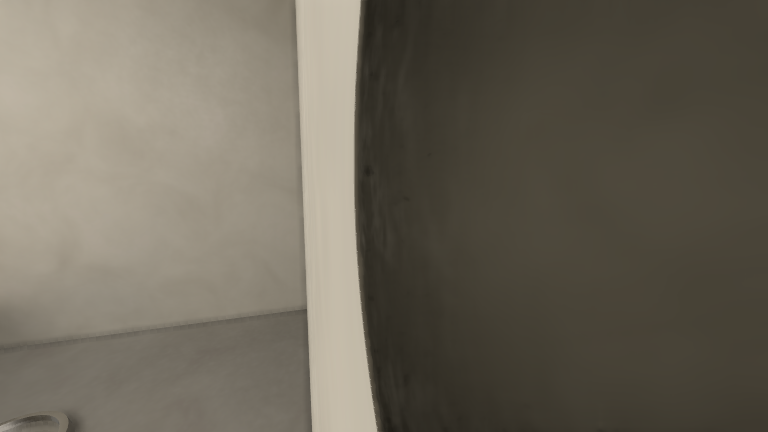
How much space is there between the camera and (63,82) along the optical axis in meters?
1.53

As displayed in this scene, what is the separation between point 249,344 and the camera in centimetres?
184.6

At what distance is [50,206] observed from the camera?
164.2 centimetres

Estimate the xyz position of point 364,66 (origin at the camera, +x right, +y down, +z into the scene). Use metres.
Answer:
(-0.025, -0.194, 0.351)

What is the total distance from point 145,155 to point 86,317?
118.9 centimetres

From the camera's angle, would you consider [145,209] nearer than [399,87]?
No

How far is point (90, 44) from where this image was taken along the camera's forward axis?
152.8 centimetres

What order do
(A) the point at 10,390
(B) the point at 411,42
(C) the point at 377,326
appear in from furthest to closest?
(A) the point at 10,390 > (C) the point at 377,326 > (B) the point at 411,42

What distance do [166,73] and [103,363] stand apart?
1.81m

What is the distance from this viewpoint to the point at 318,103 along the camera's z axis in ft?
0.17

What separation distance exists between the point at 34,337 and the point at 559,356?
298.7 cm

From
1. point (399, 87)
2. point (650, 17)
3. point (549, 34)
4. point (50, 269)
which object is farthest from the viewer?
point (50, 269)

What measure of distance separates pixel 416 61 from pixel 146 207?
2.25 metres

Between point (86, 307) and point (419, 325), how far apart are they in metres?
2.64

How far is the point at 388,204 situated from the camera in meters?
0.28

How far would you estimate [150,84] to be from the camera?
1644mm

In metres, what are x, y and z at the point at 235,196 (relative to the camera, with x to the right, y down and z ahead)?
(-1.057, -0.139, 1.922)

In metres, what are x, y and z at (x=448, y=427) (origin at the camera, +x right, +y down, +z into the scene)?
(0.041, 0.135, 0.172)

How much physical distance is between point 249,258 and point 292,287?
407mm

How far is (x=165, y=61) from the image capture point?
1639mm

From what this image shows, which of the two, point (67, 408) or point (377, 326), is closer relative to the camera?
point (377, 326)

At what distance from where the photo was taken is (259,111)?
6.046ft

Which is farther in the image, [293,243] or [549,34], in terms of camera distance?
[293,243]
